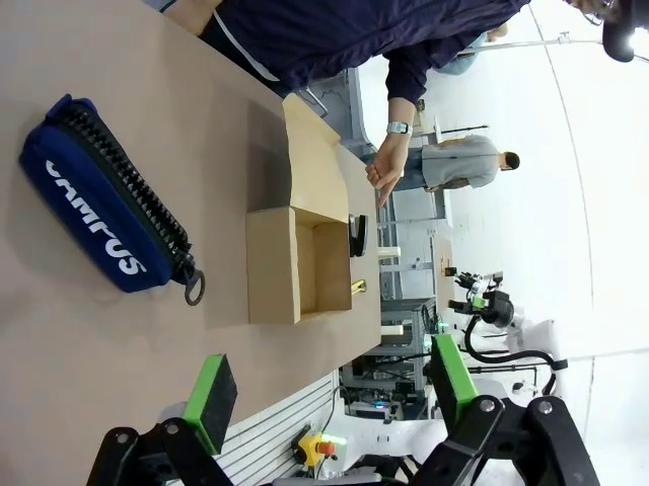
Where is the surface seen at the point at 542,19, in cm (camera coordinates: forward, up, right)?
(343.9, 291.8, 276.4)

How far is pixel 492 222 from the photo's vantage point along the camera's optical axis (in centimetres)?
390.3

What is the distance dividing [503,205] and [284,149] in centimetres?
378.4

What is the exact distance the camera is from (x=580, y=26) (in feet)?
10.498

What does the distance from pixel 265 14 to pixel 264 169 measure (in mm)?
282

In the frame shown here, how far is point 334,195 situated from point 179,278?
408 millimetres

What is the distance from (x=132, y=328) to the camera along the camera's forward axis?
14.67 inches

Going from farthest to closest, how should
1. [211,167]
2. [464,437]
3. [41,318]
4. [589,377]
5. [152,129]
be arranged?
1. [589,377]
2. [211,167]
3. [152,129]
4. [41,318]
5. [464,437]

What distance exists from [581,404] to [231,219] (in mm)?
4661

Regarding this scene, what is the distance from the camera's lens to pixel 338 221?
2.397ft

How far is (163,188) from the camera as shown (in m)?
0.431

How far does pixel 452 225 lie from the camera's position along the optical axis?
4.102 metres

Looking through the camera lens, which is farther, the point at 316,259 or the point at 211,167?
the point at 316,259

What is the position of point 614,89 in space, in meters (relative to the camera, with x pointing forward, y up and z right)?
(3.121, 1.912, 3.474)

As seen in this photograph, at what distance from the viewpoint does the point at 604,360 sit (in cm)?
324.7

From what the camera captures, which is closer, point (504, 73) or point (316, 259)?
point (316, 259)

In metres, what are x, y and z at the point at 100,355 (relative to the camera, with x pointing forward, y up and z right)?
(0.328, -0.114, -0.238)

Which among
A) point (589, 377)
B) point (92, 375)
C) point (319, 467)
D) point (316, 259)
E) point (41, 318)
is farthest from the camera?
point (589, 377)

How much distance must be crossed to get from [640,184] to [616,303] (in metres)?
1.404

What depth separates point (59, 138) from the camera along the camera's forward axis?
24.4 cm

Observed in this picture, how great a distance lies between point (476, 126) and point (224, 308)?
13.920ft

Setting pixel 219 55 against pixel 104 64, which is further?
pixel 219 55

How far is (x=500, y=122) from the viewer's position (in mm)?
3826
